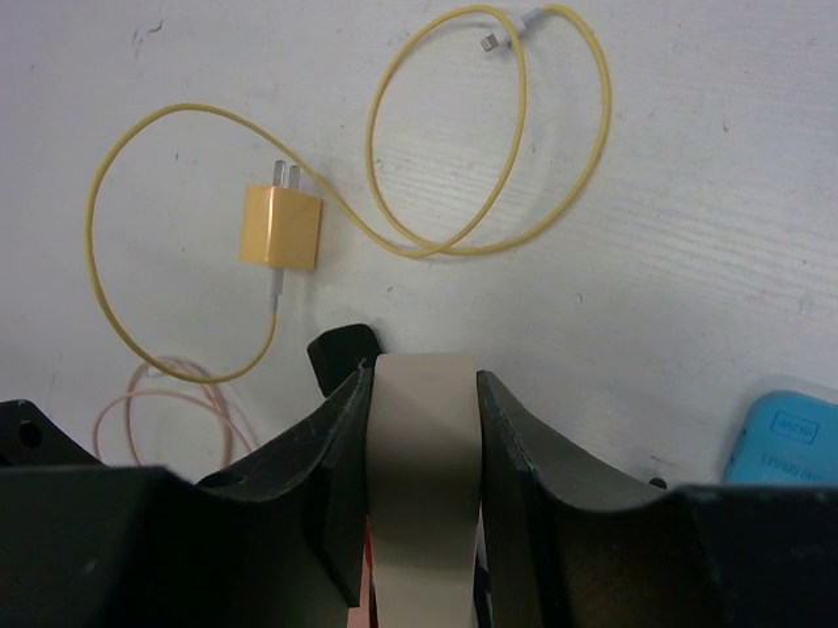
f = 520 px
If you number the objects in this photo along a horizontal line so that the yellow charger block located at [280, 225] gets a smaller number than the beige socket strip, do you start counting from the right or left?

left

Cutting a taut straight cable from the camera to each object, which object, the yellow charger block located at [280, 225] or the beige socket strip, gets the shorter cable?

the beige socket strip

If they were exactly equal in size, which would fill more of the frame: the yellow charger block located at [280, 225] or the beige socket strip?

the beige socket strip

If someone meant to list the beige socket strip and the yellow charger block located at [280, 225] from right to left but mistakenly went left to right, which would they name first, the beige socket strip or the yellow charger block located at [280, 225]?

the yellow charger block

